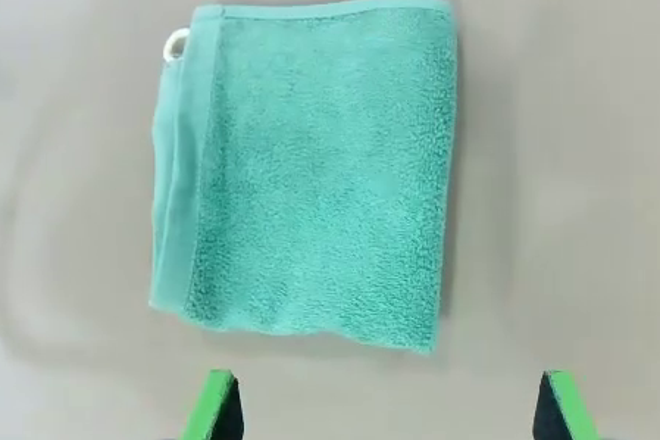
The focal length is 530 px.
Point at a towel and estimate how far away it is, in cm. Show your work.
Pixel: (305, 171)
Endpoints: (286, 334), (315, 4)
Span in the image = √((315 - 286)² + (334 - 4)²) = 331 px
Actual span ≈ 19.6 cm
Distance = focal length · actual span / span in the image = 530 · 19.6 / 331 = 31.4 cm
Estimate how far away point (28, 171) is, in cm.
35.1
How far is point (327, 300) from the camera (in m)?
0.305
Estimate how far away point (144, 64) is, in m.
0.319
